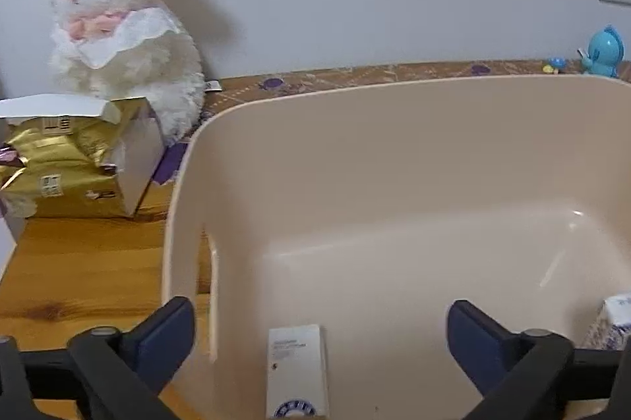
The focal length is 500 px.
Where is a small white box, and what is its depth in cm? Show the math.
Position in the image: (294, 349)
Opposite edges: (267, 372), (325, 370)
Size in pixels = sqrt((325 - 267)^2 + (372 - 370)^2) = 58 px
True size: about 3.2 cm
Depth = focal length * true size / size in pixels = 500 * 3.2 / 58 = 27.6 cm
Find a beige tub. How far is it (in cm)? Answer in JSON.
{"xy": [353, 212], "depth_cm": 34.5}
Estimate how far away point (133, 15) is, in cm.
40.9
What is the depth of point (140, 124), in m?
0.41
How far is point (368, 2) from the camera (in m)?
0.54
